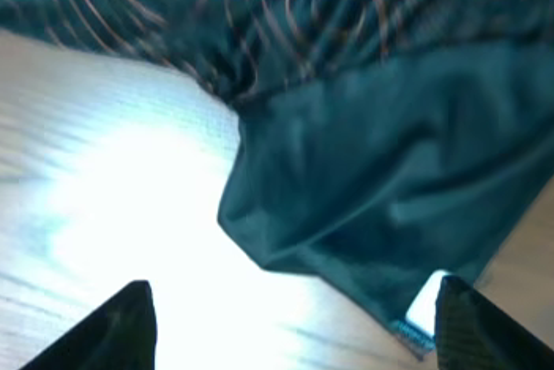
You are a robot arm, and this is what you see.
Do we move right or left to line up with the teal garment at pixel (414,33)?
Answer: right
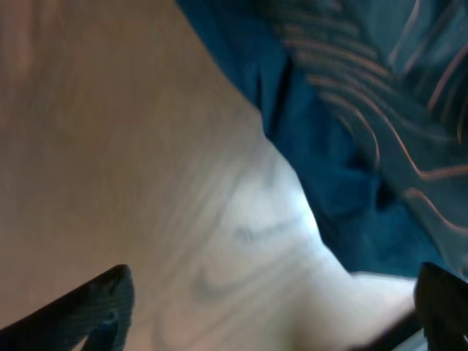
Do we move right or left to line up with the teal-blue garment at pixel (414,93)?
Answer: right
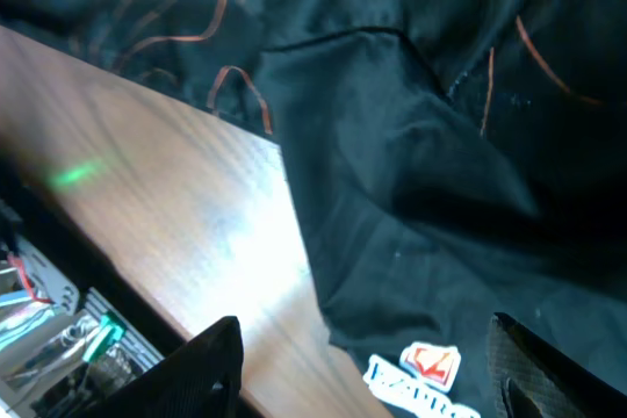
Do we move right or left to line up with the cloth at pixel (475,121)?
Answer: right
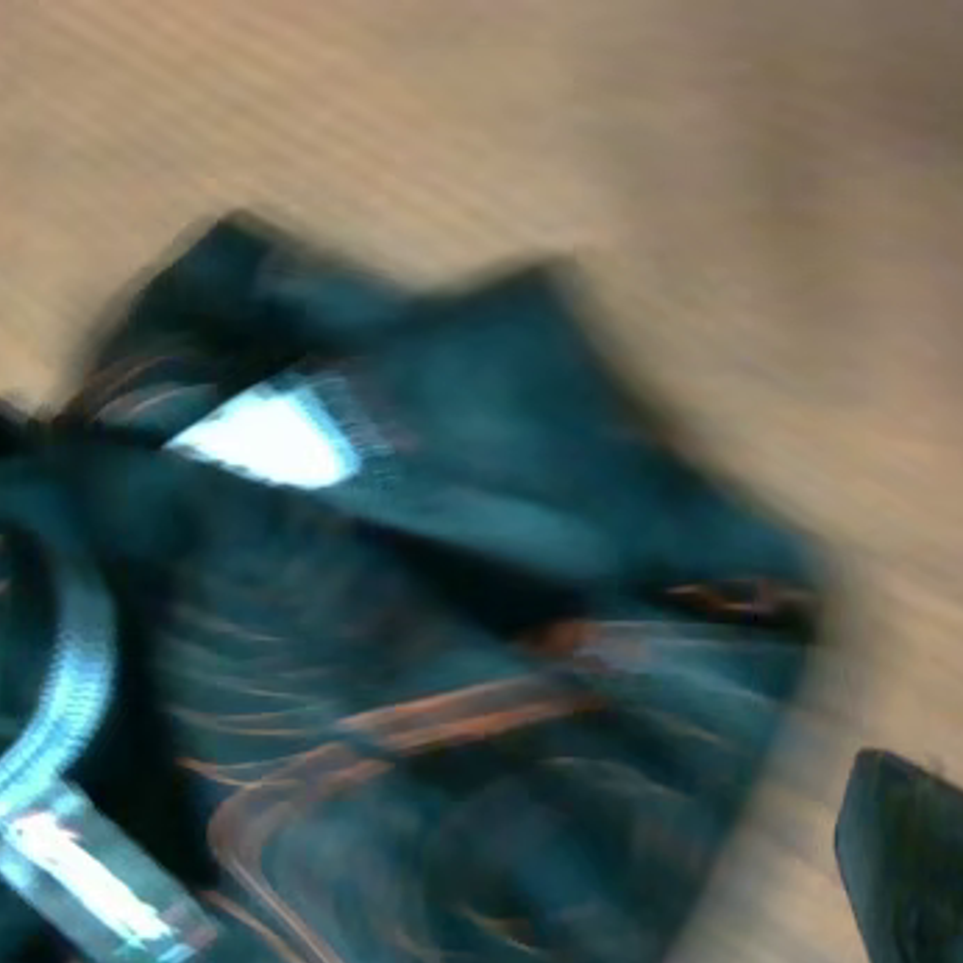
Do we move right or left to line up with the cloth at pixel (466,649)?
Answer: right
